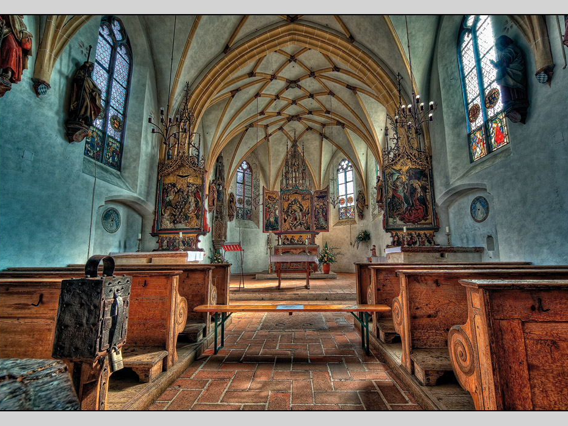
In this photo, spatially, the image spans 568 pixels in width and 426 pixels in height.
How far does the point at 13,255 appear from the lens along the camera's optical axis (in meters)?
4.69

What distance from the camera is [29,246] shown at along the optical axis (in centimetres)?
503

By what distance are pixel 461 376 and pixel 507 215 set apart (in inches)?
237

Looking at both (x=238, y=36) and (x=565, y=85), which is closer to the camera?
(x=565, y=85)

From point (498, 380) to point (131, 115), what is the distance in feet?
34.0

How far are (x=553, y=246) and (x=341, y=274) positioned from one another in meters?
10.9

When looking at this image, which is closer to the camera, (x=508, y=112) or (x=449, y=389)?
(x=449, y=389)

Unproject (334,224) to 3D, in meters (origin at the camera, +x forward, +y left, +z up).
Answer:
(17.30, -3.27, -0.75)

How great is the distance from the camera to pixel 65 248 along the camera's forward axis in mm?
5880

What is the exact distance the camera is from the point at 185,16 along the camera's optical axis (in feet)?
29.1

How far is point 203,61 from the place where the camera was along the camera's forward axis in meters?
9.97

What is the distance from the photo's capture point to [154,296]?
2.77m

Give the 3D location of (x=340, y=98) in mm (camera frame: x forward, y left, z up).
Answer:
(13071, -2773, 5559)

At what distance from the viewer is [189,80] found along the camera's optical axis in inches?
392

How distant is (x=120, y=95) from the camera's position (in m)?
8.46

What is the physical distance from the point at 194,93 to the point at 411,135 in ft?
26.2

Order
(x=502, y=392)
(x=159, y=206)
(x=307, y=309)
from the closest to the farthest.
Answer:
(x=502, y=392), (x=307, y=309), (x=159, y=206)

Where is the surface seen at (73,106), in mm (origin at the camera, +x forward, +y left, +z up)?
(5921, 4577, 2324)

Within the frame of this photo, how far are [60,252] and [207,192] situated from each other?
656cm

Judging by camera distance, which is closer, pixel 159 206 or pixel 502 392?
pixel 502 392

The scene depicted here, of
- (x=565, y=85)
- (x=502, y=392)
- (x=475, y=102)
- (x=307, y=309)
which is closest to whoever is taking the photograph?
(x=502, y=392)

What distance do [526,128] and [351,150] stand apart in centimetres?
1100

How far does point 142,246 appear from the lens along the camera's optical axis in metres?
9.60
